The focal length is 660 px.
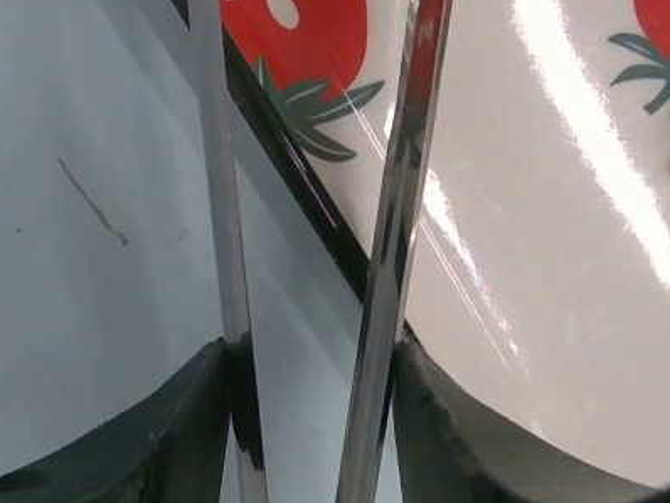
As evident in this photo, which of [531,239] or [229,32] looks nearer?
[229,32]

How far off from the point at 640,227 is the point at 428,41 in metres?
0.073

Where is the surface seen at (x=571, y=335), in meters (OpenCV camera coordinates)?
(0.062, 0.022, 0.174)

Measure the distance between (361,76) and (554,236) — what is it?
0.063m

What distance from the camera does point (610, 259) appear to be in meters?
0.171

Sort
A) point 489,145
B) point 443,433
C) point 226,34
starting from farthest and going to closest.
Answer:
1. point 489,145
2. point 226,34
3. point 443,433

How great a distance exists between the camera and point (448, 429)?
3.67 inches

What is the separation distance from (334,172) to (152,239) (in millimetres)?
48

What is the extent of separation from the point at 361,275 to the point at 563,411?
0.071 metres

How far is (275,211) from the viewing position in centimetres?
16.3

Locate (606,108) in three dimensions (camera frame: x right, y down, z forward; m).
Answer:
(0.066, -0.035, 0.163)

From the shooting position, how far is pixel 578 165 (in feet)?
0.541

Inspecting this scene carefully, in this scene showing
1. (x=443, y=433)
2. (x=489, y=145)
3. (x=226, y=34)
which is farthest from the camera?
(x=489, y=145)

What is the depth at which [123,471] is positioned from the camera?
78 millimetres

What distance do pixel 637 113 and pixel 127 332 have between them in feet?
0.453

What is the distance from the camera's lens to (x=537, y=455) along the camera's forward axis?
8.4 centimetres

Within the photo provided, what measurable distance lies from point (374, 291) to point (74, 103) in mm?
83

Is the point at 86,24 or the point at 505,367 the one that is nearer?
the point at 86,24

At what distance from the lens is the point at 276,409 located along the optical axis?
17.3 cm

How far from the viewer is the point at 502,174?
0.163m

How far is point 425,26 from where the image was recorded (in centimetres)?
15.0

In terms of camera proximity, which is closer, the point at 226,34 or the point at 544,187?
the point at 226,34

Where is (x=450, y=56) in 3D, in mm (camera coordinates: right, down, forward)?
(27, -45, 156)
